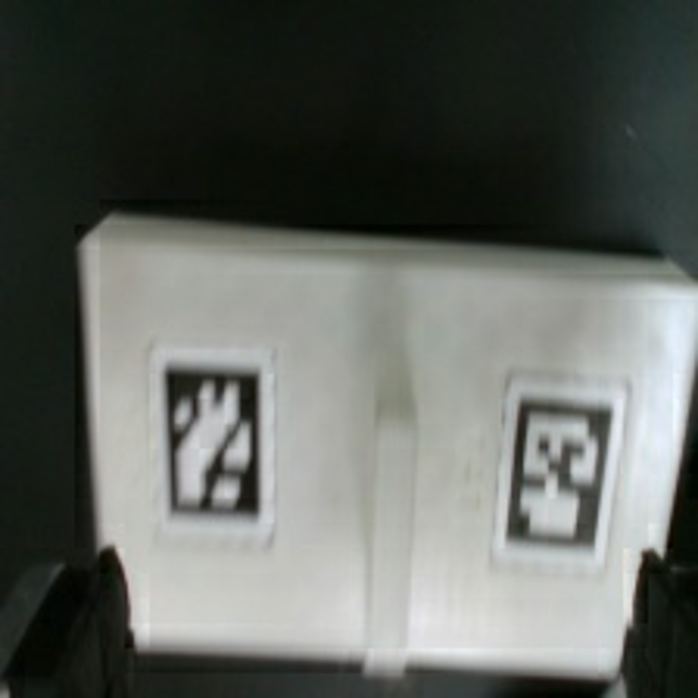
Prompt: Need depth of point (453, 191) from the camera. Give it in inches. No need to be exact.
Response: 4 in.

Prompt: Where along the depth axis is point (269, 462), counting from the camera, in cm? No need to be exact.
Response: 11 cm.

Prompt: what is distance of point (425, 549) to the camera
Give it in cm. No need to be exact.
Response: 11 cm.

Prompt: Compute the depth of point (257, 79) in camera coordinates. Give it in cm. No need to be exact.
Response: 10 cm.

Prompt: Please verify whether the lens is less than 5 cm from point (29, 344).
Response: No.

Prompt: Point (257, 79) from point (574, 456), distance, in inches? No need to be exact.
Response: 3 in.

